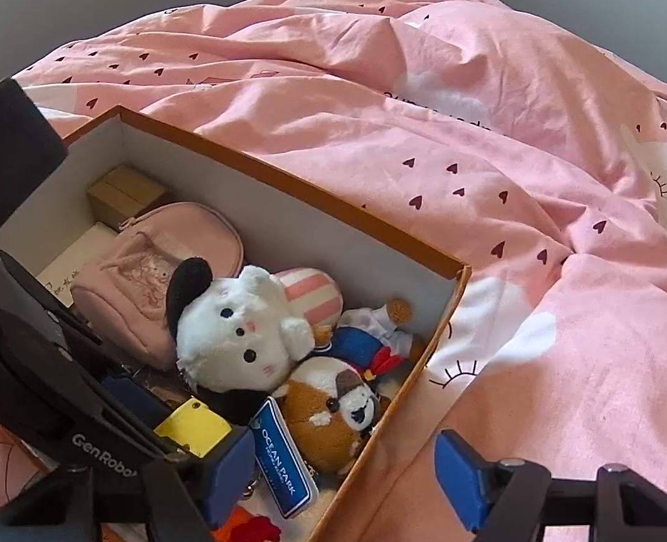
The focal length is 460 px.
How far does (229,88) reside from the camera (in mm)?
479

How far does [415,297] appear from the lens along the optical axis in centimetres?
29.4

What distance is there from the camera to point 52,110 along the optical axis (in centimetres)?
42.7

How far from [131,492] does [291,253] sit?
261 mm

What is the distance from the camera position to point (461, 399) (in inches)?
10.50

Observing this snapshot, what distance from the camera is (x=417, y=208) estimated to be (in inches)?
14.48

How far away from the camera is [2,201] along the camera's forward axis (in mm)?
117

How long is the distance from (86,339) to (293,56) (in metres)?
0.504

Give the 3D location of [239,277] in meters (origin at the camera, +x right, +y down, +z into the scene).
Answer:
(-0.057, 0.003, 0.282)

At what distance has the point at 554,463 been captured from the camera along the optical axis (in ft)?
0.667

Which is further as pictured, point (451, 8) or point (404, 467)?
point (451, 8)

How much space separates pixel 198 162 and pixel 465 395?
24.0cm

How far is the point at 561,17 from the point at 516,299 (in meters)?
1.732

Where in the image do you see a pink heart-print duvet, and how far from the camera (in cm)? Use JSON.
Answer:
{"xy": [573, 204], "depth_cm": 40.3}

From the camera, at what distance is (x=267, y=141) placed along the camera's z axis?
0.435 meters

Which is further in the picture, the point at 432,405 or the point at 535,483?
the point at 432,405

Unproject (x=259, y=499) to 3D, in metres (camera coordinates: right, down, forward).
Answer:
(-0.044, 0.132, 0.250)

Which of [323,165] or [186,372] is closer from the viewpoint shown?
[186,372]
